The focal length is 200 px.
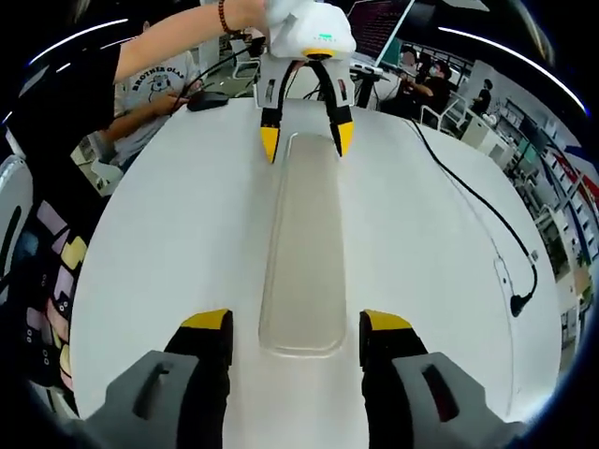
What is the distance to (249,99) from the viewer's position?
37.7 cm

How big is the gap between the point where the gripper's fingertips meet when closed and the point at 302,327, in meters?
0.02

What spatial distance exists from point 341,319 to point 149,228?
201 millimetres

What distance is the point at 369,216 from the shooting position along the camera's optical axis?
20.7 cm

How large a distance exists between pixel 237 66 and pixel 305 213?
2.88m

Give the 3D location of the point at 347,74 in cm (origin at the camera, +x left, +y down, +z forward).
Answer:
(-5.6, -16.9, 17.0)

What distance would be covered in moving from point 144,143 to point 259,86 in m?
0.58

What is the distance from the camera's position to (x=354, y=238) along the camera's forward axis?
0.19m

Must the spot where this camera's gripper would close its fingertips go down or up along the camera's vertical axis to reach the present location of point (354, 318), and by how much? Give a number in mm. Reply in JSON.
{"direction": "down", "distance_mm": 21}

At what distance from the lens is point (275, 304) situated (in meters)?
0.12

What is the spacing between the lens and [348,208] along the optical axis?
21.0 centimetres

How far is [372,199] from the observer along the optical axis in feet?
0.73

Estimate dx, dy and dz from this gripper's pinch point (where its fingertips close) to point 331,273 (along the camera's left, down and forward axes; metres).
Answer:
(-0.014, -0.019, 0.014)

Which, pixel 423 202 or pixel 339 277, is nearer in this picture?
pixel 339 277

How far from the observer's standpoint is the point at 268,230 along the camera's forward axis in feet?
0.60

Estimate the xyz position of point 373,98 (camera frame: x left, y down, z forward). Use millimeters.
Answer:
(-670, -1111, 1395)

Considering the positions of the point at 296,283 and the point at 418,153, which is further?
the point at 418,153

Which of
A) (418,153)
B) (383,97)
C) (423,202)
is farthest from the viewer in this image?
(383,97)

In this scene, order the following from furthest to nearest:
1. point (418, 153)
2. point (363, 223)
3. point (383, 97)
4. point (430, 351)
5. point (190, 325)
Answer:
point (383, 97)
point (418, 153)
point (363, 223)
point (430, 351)
point (190, 325)

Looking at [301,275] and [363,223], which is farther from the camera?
[363,223]

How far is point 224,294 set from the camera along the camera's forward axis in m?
0.14

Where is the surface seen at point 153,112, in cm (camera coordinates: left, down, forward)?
(46.3, -35.6, 42.6)

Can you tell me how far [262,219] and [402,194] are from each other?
18.7cm

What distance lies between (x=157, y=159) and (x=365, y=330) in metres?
0.32

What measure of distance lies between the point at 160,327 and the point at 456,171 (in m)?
0.54

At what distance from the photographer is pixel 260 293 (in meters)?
0.15

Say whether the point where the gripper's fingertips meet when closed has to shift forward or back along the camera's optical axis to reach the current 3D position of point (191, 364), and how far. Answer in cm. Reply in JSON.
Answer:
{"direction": "back", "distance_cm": 7.5}
